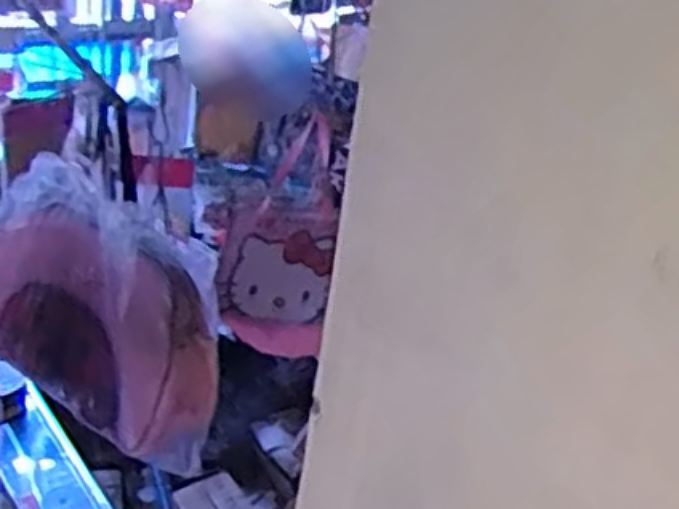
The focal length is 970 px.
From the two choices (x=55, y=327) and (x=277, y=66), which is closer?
(x=55, y=327)

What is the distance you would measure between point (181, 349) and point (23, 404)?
1.32m

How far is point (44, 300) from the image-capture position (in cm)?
134.6

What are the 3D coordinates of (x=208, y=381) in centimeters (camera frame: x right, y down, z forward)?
(-17.9, 17.5, 132.8)

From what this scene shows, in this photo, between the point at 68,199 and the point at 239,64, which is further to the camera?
the point at 239,64

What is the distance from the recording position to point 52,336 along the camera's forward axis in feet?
4.43

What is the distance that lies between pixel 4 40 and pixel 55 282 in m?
1.12

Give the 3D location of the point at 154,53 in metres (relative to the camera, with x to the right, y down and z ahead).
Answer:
(-0.479, -0.521, 2.498)

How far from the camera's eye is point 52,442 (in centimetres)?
247.3

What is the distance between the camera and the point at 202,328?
131.4cm

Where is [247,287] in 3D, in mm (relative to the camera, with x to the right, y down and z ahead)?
(-151, 54, 1582)

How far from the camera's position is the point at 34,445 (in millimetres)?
2494

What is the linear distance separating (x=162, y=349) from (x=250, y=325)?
0.34m

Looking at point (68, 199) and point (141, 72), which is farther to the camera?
point (141, 72)

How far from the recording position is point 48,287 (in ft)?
4.41

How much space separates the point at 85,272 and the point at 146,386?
0.18 metres

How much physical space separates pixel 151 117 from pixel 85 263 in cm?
91.8

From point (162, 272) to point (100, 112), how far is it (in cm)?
52.6

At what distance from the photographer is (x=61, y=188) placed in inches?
51.24

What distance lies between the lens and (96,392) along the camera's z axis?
52.71 inches

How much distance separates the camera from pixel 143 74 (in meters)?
2.37
